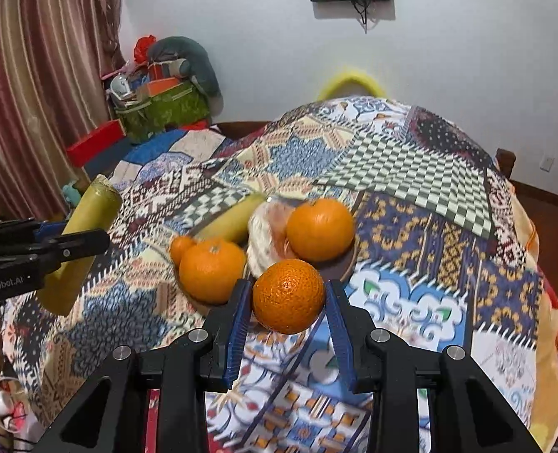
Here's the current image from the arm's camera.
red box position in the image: (94, 143)
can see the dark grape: no
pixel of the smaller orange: (181, 247)
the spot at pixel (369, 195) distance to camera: 32.2 centimetres
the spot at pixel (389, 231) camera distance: 26.9 centimetres
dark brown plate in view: yes
